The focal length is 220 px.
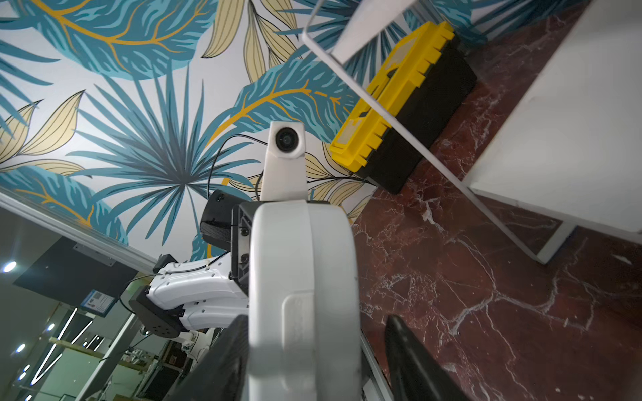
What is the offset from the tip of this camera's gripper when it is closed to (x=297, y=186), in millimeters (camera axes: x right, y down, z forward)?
(-17, -60, 112)

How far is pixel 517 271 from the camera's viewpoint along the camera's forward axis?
0.291 metres

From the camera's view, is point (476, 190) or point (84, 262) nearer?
point (476, 190)

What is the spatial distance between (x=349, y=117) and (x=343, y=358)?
2.000 feet

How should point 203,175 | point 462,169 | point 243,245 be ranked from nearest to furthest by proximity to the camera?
1. point 243,245
2. point 462,169
3. point 203,175

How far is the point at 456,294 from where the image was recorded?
1.110 ft

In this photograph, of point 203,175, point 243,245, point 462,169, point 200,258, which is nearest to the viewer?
point 243,245

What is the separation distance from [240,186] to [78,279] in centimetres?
56.4

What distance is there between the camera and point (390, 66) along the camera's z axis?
0.569 m

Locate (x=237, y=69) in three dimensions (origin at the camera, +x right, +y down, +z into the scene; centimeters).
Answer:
(-20.4, -31.4, 59.0)

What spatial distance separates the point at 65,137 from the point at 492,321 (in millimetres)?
921

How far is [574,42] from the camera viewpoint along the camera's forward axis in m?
0.204

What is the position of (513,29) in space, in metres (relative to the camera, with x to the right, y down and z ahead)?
(0.487, -0.386, 0.553)

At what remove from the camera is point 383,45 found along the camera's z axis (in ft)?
2.167

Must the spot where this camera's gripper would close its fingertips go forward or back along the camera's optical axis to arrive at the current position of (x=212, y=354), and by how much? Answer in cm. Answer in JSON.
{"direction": "back", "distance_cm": 2.3}

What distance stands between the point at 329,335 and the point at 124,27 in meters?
0.749

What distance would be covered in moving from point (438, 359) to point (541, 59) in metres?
0.535

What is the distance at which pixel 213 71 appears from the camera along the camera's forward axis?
579 millimetres

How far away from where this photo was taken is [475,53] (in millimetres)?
606

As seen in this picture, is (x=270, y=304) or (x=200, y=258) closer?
(x=270, y=304)

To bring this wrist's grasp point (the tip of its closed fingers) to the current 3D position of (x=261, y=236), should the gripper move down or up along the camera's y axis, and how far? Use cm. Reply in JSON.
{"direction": "up", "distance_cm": 3.6}

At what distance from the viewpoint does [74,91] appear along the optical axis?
0.530m

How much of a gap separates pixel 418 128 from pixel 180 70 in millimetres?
600

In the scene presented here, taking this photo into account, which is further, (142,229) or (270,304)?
(142,229)

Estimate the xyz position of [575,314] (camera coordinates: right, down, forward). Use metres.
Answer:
(0.269, 0.113, 0.233)

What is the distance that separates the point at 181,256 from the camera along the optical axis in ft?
2.237

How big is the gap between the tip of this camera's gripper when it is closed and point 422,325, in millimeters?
342
